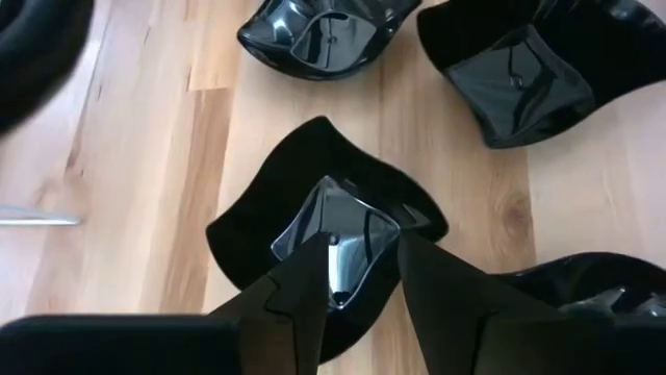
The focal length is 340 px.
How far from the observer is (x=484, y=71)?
0.615ft

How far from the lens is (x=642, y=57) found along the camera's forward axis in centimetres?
15.7

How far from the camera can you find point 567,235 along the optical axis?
0.161 meters

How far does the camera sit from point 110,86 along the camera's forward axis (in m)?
0.260

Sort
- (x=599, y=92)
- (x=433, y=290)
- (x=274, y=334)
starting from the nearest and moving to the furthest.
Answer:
(x=274, y=334) → (x=433, y=290) → (x=599, y=92)

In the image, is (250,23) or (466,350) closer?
(466,350)

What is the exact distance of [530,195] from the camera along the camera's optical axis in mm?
169

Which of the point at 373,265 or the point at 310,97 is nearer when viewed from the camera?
the point at 373,265

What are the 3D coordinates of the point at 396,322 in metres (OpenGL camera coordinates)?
(0.031, -0.066, -0.169)

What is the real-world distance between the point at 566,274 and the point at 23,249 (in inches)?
13.24

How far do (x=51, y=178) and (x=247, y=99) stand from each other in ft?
0.536

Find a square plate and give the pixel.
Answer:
(328, 225)

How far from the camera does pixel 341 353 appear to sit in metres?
0.170

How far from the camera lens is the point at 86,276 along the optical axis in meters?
0.219

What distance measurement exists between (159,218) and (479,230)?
7.59 inches

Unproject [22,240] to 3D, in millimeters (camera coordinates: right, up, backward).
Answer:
(-225, -35, -240)

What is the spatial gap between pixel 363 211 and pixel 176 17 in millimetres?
221

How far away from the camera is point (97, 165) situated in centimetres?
24.2
